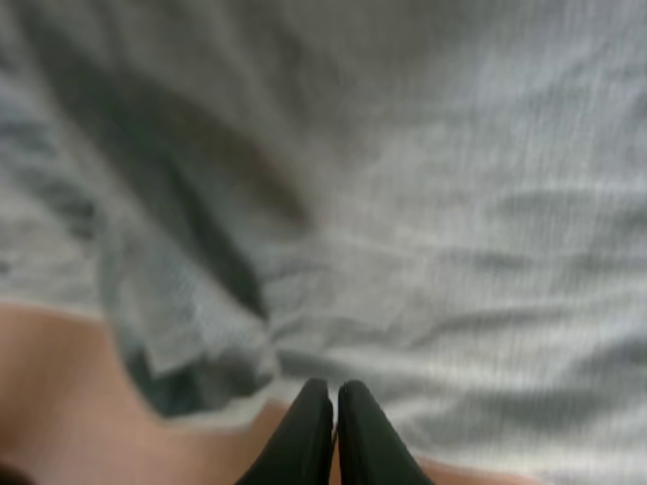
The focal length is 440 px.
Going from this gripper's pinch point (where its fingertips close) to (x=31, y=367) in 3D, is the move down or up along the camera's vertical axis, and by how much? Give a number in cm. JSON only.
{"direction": "down", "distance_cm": 3.6}

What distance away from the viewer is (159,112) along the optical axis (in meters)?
0.107

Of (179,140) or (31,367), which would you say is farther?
(31,367)

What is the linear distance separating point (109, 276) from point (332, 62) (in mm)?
90

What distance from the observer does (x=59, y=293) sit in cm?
19.4

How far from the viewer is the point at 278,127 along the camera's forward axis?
99mm

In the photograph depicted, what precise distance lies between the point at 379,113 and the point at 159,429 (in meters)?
0.226

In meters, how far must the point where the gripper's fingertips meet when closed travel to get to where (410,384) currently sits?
0.043

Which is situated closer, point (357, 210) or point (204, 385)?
point (357, 210)

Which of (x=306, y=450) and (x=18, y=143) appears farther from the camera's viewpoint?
(x=18, y=143)

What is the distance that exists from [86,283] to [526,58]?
0.595 feet

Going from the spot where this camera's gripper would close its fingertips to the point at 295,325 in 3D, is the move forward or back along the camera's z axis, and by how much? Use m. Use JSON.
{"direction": "forward", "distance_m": 0.039}

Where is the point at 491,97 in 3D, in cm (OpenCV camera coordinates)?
(3.0, -2.6, 7.8)

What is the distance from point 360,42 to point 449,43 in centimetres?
1.6

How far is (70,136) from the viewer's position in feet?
0.368

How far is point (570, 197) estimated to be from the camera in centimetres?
8.4

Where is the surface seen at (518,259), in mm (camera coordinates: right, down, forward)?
(43, 4, 96)

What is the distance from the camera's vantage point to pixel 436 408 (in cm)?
12.9

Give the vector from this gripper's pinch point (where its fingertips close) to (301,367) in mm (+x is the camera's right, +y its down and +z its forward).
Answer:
(-9, 6, 47)

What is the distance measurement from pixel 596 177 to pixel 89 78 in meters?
0.113

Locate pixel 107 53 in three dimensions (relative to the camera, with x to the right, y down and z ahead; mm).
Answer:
(-49, -43, 100)

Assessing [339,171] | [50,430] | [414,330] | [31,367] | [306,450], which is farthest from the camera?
[50,430]

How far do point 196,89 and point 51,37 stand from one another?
0.120 feet

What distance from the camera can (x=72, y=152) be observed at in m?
0.115

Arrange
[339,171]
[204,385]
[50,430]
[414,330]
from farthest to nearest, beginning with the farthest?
[50,430], [204,385], [414,330], [339,171]

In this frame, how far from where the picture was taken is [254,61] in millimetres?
90

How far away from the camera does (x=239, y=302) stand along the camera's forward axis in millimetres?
127
